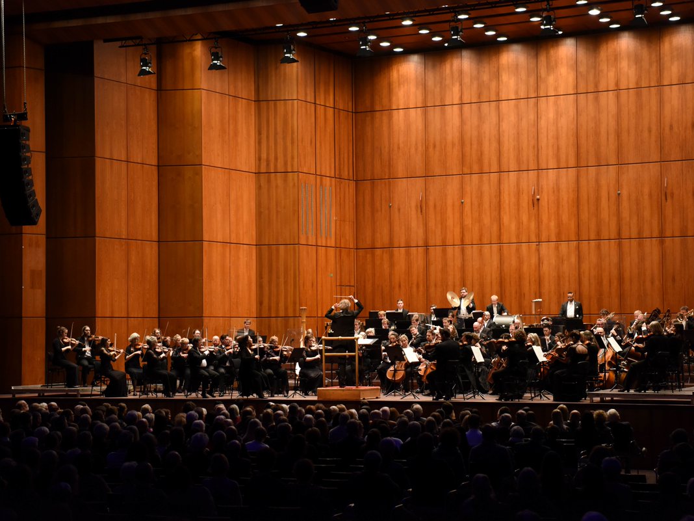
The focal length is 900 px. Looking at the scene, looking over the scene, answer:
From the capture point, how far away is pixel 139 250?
750 inches

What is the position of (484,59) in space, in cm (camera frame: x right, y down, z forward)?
(317, -463, 2071)

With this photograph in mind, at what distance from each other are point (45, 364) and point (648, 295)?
12475 millimetres

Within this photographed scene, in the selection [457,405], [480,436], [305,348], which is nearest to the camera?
[480,436]

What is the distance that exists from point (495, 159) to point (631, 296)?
4303 mm

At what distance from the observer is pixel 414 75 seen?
21.3m

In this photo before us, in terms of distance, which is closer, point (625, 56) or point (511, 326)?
point (511, 326)

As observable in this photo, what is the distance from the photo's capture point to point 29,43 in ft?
56.7

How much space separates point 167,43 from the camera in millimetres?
19428

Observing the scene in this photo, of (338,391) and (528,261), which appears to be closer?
(338,391)

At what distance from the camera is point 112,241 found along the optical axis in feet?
60.6

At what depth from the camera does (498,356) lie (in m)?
14.6

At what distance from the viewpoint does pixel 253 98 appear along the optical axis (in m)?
20.6

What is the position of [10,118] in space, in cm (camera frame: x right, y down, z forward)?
(-438, -185, 1172)

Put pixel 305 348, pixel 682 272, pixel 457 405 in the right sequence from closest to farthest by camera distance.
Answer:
pixel 457 405 → pixel 305 348 → pixel 682 272

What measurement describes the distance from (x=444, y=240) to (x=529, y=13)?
542 cm

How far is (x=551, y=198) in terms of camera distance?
20.2m

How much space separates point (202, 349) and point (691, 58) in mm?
11873

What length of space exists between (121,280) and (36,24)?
5265 millimetres

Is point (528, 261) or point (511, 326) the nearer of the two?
point (511, 326)

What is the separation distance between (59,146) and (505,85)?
9.88 meters

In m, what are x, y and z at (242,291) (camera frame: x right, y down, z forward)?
(-2.35, 0.70, 20.14)

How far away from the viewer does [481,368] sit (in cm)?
1528
